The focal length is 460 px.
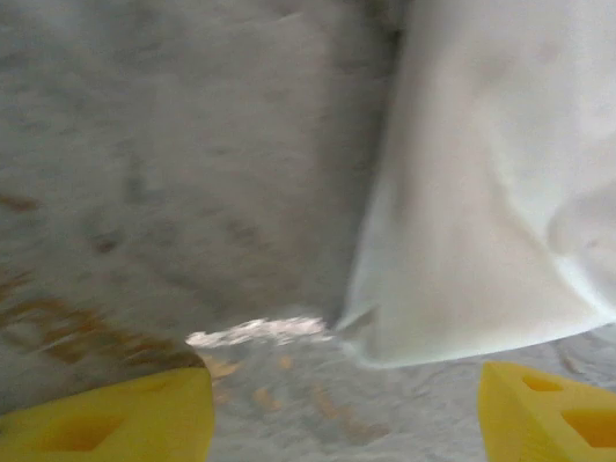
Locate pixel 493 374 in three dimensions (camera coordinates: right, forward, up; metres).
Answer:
(0.034, 0.083, -0.027)

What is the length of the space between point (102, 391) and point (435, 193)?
0.076 meters

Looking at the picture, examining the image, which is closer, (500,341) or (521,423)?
(521,423)

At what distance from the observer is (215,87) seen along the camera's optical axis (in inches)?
3.02

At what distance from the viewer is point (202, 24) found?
0.073 m

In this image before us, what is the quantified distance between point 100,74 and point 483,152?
7.8 cm

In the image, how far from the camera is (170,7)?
0.070 metres

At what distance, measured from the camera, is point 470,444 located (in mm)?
146

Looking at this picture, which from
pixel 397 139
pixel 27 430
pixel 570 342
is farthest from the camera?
pixel 570 342

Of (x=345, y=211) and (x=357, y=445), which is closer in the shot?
(x=345, y=211)

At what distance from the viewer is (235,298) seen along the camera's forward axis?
0.091 meters

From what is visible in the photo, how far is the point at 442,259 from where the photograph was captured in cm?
10.7

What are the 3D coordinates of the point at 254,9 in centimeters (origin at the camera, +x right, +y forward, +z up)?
(-0.9, 7.5, 3.7)

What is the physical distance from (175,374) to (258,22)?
2.53 inches

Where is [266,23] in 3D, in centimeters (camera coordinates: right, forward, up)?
(-0.7, 7.7, 3.5)

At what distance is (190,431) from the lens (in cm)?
8.5

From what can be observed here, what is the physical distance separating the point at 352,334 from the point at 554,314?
0.057 m

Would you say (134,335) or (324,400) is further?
(324,400)

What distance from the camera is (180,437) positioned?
8.0 centimetres

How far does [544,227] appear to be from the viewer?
0.366 feet

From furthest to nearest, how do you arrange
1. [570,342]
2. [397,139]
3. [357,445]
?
[570,342] → [357,445] → [397,139]

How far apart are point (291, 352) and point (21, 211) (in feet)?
0.191
